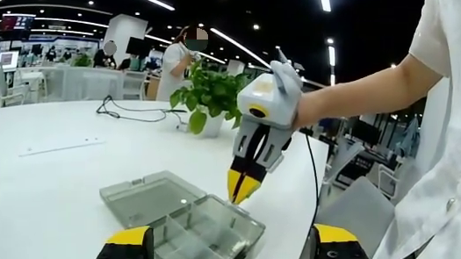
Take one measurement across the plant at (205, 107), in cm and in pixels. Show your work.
Real size ≈ 25.9 cm
Edges: (197, 134), (216, 72)
Size in the image = √((216 - 197)² + (134 - 72)²) = 65 px
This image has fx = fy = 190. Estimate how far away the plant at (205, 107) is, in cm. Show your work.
Depth = focal length · real size / size in the image = 190 · 25.9 / 65 = 75.7 cm
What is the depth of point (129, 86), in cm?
264.6
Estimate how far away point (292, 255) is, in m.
0.274
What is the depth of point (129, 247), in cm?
7.3
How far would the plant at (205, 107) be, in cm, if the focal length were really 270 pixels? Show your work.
Depth = focal length · real size / size in the image = 270 · 25.9 / 65 = 107.6 cm
